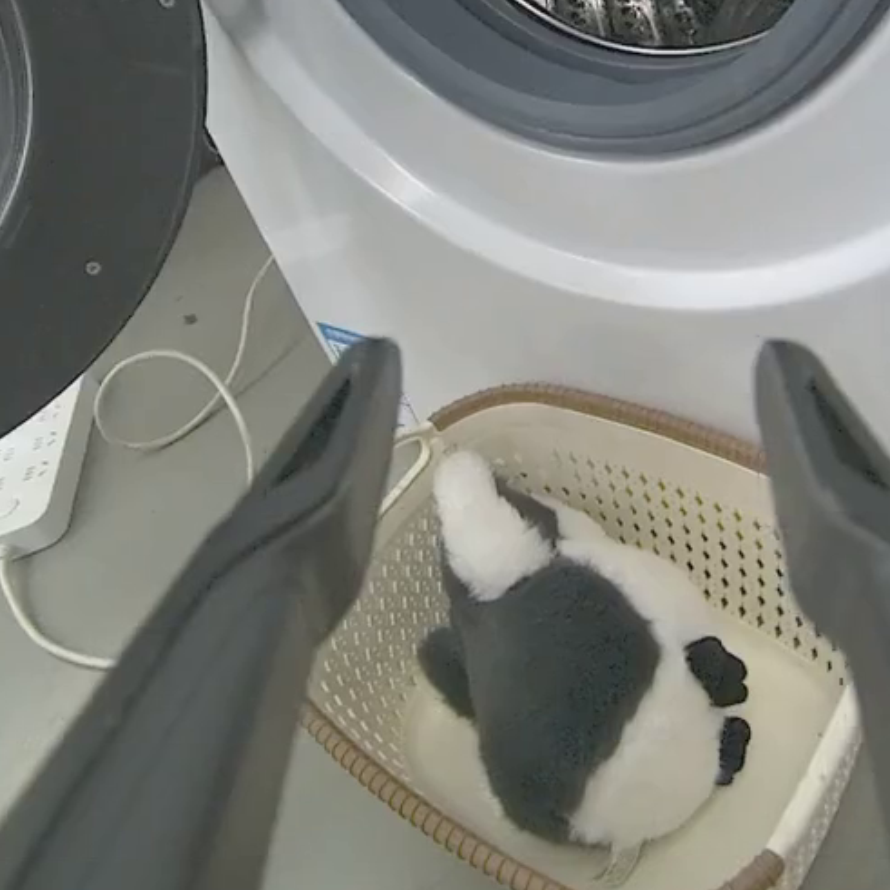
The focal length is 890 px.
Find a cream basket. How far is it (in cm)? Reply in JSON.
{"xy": [666, 479], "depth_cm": 53.2}
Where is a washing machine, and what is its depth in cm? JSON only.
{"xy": [858, 11], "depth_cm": 32.9}
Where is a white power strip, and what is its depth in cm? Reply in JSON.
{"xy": [28, 470], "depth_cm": 85.6}
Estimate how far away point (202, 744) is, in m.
0.064
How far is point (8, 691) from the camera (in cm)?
68.1
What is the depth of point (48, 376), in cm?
51.1
